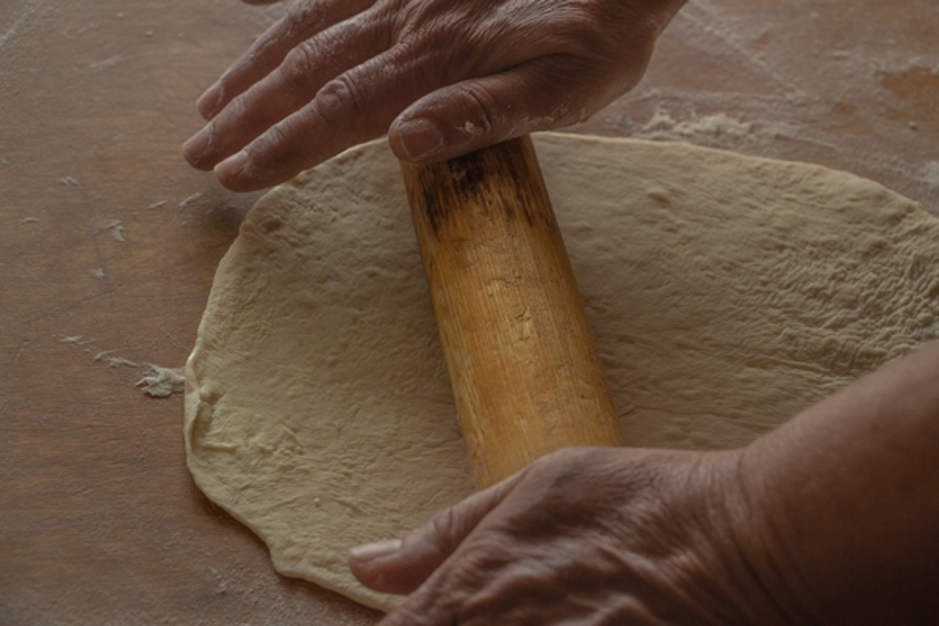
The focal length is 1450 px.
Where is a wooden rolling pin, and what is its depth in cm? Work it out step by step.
Pixel: (509, 312)
Endpoints: (468, 155), (543, 453)
Apparent span = sqrt((543 - 468)^2 + (453 - 155)^2) = 307 px
Real span ≈ 10.5 cm
Distance from the camera = focal length * real span / apparent span = 1450 * 10.5 / 307 = 49.6 cm
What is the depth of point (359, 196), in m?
0.57
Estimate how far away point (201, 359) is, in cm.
52.2
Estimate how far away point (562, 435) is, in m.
0.47
